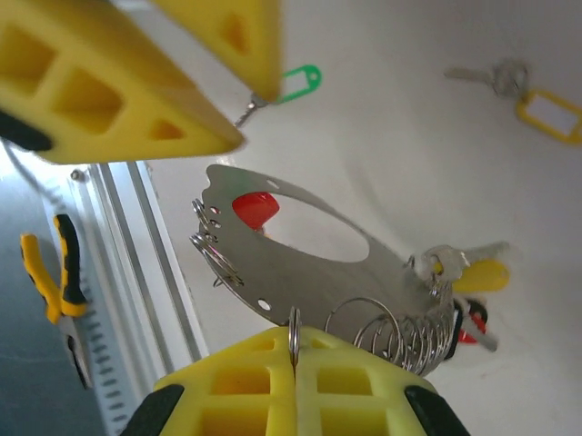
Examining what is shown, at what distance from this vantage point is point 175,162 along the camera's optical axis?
31.6 centimetres

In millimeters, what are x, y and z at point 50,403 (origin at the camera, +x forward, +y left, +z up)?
(346, 234, -182)

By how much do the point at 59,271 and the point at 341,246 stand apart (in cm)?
28.0

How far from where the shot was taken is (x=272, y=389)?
0.06m

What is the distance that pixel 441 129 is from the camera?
0.25 m

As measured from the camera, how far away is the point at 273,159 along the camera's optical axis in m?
0.29

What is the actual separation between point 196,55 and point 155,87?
0.912ft

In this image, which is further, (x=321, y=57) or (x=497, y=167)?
(x=321, y=57)

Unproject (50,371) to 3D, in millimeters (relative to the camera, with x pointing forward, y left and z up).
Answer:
(348, 235, -151)

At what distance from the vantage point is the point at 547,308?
8.98 inches

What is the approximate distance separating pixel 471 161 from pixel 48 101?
248 millimetres

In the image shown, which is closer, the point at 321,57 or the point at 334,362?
the point at 334,362

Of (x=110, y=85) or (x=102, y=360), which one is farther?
(x=102, y=360)

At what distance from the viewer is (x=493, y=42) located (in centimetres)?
24.3

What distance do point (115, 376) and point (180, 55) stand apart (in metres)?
0.30

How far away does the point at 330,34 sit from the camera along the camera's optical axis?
27.8cm

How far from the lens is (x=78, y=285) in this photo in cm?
33.0

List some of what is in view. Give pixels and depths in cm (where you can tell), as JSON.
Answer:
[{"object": "green tag", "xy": [300, 84], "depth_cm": 28.4}, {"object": "yellow tag", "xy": [483, 275], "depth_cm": 23.8}, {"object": "red tag", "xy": [255, 209]}, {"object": "keyring", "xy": [300, 258]}, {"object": "yellow-framed tag", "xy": [545, 113], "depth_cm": 23.1}]
